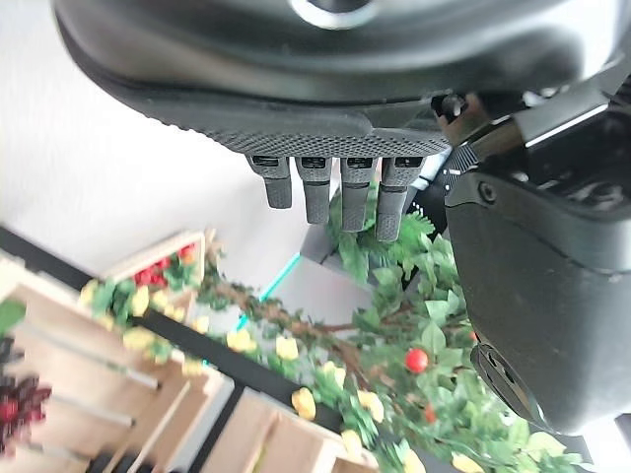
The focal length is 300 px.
checking depth order, the surface at (502, 215) or the surface at (246, 31) nearer the camera?
Answer: Looks like the surface at (246, 31).
Checking: how far is the surface at (397, 195) from the surface at (246, 31)?
Answer: Roughly 12.4 cm in a straight line.
20 cm — is the surface at (559, 344) closer than that to the camera?
Answer: yes
From the viewpoint of this shot, is the surface at (89, 38) under 3 cm away?
Answer: no
What depth does the camera see the surface at (487, 300) at?
Answer: Its depth is about 8.9 cm.
